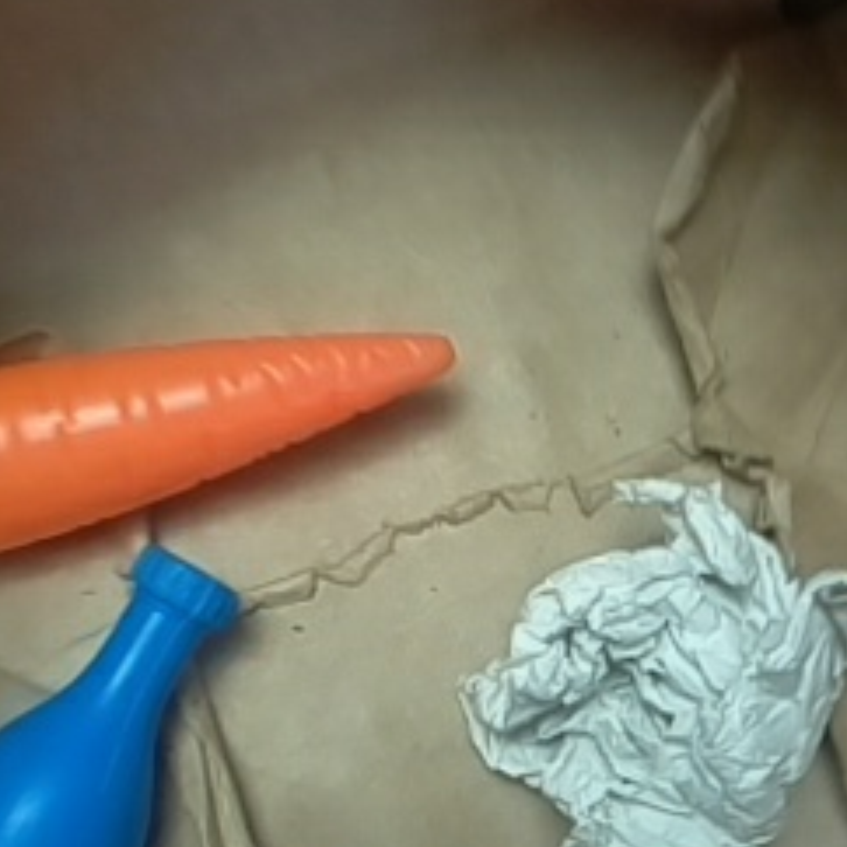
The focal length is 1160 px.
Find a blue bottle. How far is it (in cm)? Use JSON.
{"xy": [47, 824], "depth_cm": 16.8}
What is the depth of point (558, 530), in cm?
20.8
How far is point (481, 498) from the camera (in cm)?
20.7
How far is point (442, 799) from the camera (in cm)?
20.1
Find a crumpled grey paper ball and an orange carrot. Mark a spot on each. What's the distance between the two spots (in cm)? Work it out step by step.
Crumpled grey paper ball: pixel (670, 691), depth ~ 17.6 cm
Orange carrot: pixel (145, 442), depth ~ 18.1 cm
Gap across the image ~ 9.0 cm
Depth gap = 18.1 - 17.6 = 0.5 cm
Straight-line distance = sqrt(gap across the image**2 + depth gap**2) = sqrt(9.0**2 + 0.5**2) = 9.0 cm
